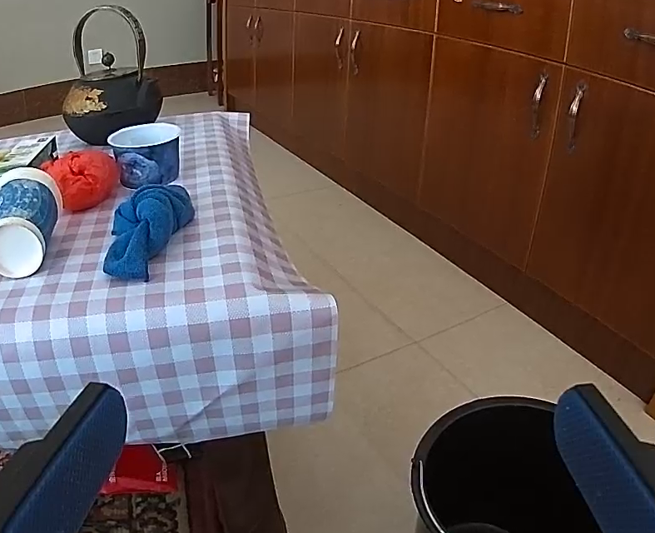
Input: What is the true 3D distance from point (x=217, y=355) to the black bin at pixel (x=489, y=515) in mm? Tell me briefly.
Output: Close to 503 mm.
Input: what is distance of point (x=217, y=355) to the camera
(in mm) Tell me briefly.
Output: I'd say 357 mm.
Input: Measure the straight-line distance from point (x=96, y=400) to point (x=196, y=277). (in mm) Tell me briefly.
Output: 277 mm
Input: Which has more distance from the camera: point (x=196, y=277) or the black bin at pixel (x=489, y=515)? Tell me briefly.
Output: The black bin at pixel (x=489, y=515) sits farther back.
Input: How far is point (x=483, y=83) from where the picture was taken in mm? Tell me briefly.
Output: 1012 mm or so.
